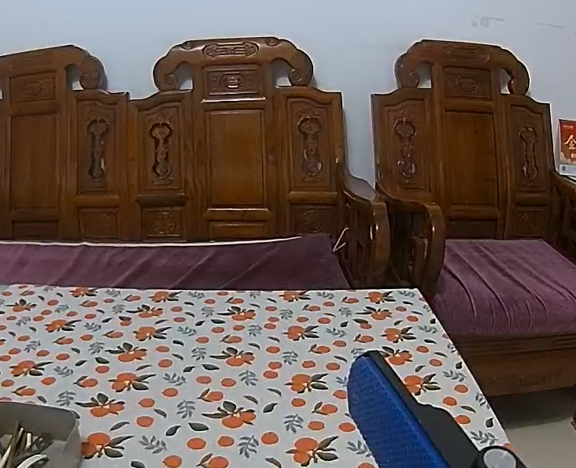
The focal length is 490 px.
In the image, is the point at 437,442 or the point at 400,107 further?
the point at 400,107

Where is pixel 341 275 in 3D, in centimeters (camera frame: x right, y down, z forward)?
(14.5, 10.8, 128.3)

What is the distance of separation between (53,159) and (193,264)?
0.657 m

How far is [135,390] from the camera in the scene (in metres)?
0.619

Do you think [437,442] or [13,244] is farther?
[13,244]

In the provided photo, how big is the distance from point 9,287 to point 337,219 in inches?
39.63

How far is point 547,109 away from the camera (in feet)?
5.118

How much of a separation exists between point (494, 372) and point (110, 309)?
87.1 centimetres

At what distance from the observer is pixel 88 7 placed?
1451 mm

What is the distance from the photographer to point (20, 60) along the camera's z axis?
1457 millimetres

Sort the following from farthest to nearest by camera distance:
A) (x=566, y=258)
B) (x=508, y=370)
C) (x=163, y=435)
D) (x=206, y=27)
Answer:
(x=206, y=27) > (x=566, y=258) > (x=508, y=370) > (x=163, y=435)

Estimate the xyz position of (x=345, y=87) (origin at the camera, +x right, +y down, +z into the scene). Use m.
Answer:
(0.210, -0.481, 1.572)

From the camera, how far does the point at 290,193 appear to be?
1.552 meters

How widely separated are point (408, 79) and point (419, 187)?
1.159 feet

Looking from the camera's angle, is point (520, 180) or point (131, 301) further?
point (520, 180)

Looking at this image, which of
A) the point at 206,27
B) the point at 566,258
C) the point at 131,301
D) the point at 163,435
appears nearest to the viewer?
the point at 163,435

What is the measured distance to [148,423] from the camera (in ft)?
1.833

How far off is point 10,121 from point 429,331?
4.967ft

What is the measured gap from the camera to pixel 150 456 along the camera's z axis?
1.649ft

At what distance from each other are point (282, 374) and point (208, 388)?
0.364 ft

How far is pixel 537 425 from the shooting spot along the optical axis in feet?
3.573

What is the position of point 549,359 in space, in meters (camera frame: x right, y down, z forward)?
(0.669, 0.299, 1.051)

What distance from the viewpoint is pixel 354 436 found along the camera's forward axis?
0.559 metres
